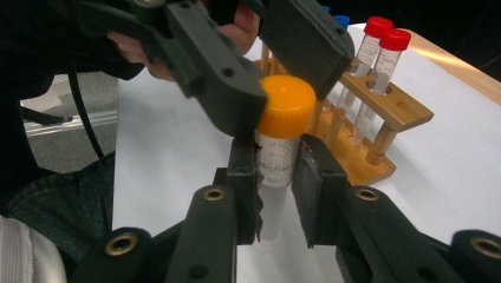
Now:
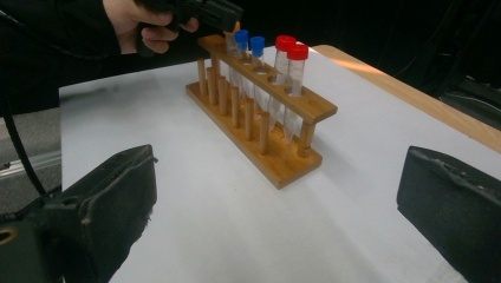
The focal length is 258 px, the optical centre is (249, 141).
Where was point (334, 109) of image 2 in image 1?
[430, 115]
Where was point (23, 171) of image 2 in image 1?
[82, 126]
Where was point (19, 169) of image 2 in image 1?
[79, 123]
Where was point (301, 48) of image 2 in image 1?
[401, 36]
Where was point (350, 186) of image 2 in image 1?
[426, 207]
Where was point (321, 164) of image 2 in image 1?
[392, 174]
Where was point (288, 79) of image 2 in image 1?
[374, 72]
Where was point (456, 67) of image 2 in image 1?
out of view
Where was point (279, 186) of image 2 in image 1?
hidden
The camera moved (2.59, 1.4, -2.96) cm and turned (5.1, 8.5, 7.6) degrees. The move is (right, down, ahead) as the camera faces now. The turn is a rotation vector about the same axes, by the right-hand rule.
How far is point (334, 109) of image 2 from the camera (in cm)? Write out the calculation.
In image 1: (430, 115)
Lens distortion: small
With the camera's turn undone = (430, 115) rotated by (-5.1, -8.5, -7.6) degrees = (374, 120)
Disparity in x = 374 - 334 = 40 px
Pixels from centre = 374 - 249 = 125 px
Depth = (focal length · move right - pixels from centre · move ahead) / disparity = (258 · 2.59 - 125 · (-2.96)) / 40 = (668.22 - (-370)) / 40 = 1038.22 / 40 = 26.0 cm
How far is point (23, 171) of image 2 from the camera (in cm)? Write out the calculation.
In image 1: (82, 126)
Lens distortion: small
With the camera's turn undone = (82, 126) rotated by (-5.1, -8.5, -7.6) degrees = (22, 176)
Disparity in y = 176 - 171 = 5 px, too small to triangulate
Depth ≈ 108.6 cm
